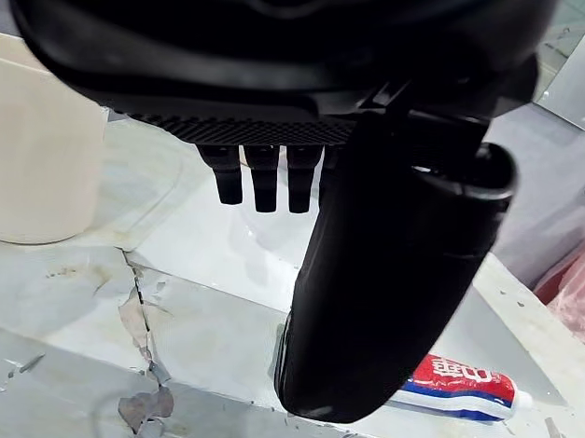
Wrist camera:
Q1. Is distance camera to the point at (378, 399) smaller than 3.5cm?
(A) Yes
(B) No
A1. (B) No

Q2. At what distance from the camera does the point at (416, 337) appear?
(A) 22.4cm
(B) 11.9cm
(C) 6.4cm
A2. (C) 6.4cm

Q3. Tell me which of the point at (188, 279) and the point at (97, 413) sits nearer to the lens.
(A) the point at (188, 279)
(B) the point at (97, 413)
A3. (B) the point at (97, 413)

Q4. For this image, determine the depth of the point at (48, 85).
(A) 2.9cm
(B) 5.2cm
(C) 9.2cm
(D) 16.3cm
A4. (D) 16.3cm

Q5. depth from camera for the point at (116, 349)
(A) 16.0cm
(B) 23.0cm
(C) 33.3cm
A5. (A) 16.0cm

